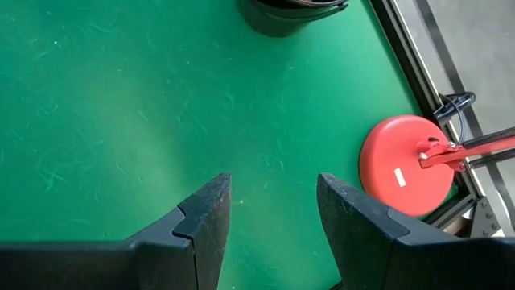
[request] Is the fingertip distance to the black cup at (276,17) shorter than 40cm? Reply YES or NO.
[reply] YES
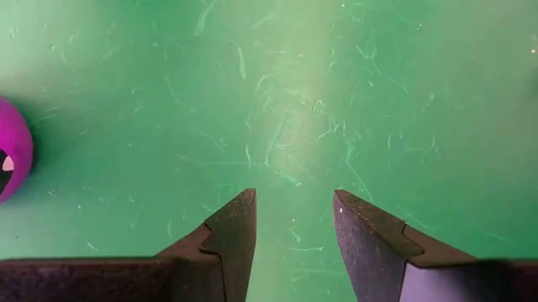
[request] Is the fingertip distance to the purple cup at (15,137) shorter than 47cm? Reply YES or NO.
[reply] YES
